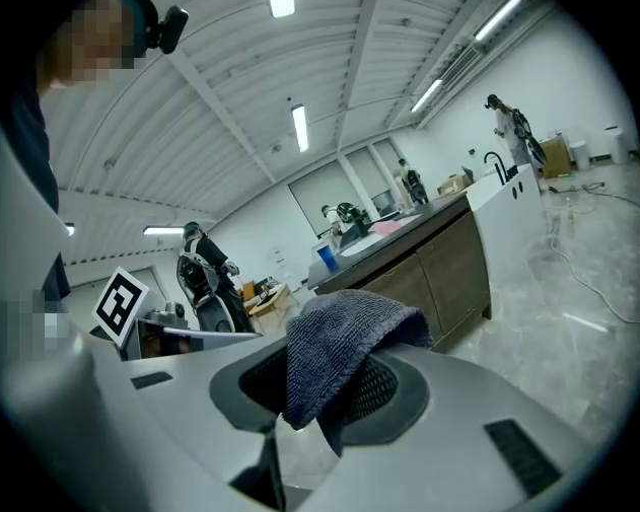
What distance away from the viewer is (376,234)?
0.848m

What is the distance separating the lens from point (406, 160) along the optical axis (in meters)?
3.602

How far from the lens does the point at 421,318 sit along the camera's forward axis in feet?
0.263

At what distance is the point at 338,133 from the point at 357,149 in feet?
3.273

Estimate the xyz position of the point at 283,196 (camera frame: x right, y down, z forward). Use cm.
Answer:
(-95.5, -156.7, 381.6)

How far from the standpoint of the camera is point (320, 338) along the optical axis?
0.075 metres

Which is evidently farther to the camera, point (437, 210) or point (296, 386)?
point (437, 210)

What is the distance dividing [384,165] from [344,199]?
1544 mm

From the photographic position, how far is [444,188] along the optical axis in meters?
2.433

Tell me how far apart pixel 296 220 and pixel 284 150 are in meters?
1.691

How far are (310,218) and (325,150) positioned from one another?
1.867 meters

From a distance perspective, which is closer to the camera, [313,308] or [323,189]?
[313,308]

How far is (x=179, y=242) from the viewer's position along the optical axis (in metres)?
3.421

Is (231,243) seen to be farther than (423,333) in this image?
Yes

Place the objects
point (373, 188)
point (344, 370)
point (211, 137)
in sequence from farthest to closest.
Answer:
point (373, 188)
point (211, 137)
point (344, 370)

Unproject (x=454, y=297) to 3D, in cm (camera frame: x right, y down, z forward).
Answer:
(59.9, 18.4, 53.9)

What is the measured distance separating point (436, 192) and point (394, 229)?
4.311 m

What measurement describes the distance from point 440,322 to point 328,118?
11.009 ft

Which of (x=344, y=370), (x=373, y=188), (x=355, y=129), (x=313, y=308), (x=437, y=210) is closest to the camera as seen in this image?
(x=344, y=370)

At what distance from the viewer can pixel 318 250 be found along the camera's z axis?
0.714 metres

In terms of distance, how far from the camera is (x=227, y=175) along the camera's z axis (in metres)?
2.594

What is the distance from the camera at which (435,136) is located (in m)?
3.244

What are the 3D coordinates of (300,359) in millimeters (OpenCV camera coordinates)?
(-11, 57, 75)
